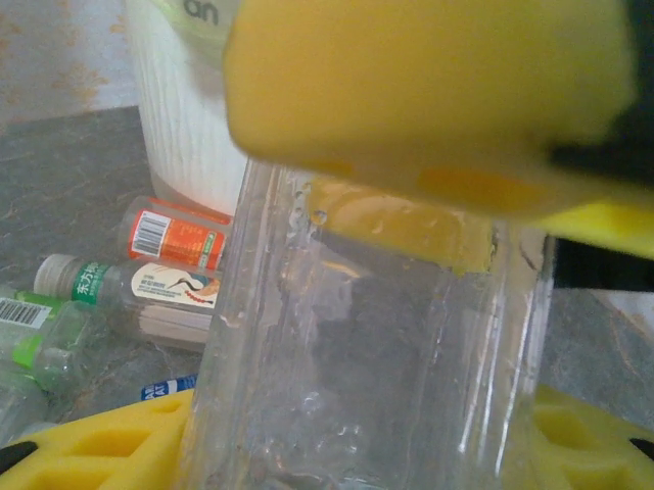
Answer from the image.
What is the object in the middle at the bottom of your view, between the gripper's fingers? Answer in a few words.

A clear plastic container

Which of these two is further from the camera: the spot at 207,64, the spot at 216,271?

The spot at 216,271

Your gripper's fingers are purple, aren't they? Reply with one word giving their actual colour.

Yellow

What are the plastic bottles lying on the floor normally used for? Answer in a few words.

Holding drinks

